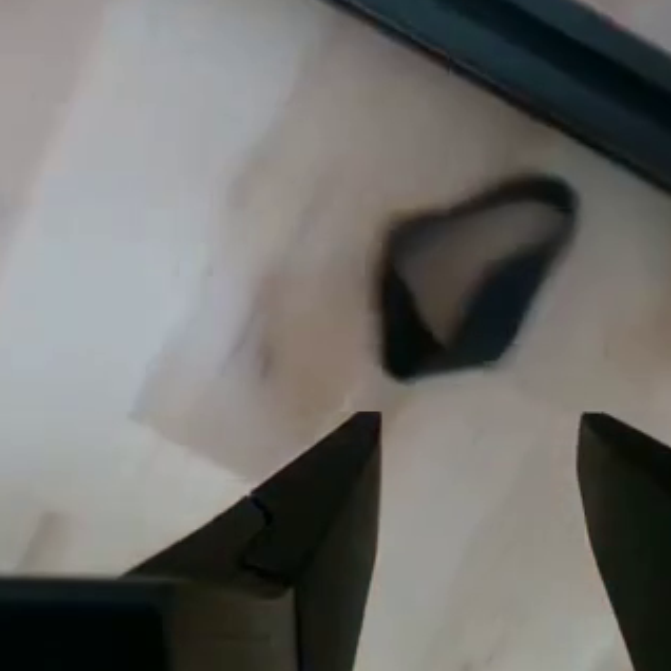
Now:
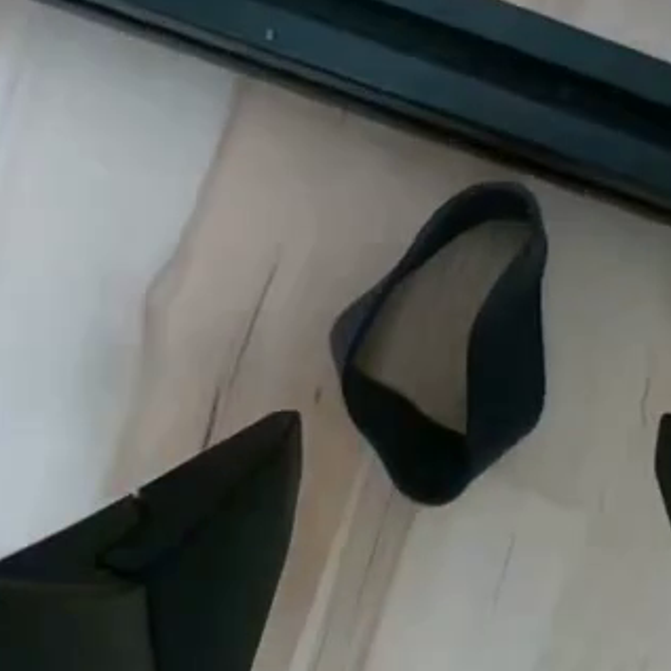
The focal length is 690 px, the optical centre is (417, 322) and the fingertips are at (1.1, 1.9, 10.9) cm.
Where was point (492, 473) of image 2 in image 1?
[478, 369]
